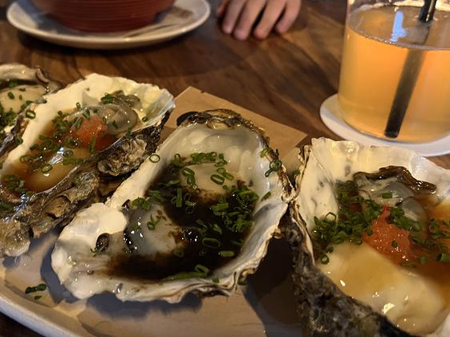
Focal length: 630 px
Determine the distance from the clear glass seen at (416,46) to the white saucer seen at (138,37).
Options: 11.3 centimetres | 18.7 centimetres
18.7 centimetres
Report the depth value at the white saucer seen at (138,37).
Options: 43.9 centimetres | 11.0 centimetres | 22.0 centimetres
43.9 centimetres
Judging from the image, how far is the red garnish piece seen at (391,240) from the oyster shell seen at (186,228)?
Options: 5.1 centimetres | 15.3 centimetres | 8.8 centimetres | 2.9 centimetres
8.8 centimetres
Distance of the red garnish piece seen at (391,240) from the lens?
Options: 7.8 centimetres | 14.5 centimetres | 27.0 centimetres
27.0 centimetres
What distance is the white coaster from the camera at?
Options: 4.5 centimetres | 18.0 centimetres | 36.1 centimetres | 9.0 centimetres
36.1 centimetres
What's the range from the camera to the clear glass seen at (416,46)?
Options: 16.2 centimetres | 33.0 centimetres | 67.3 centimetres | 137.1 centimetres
33.0 centimetres
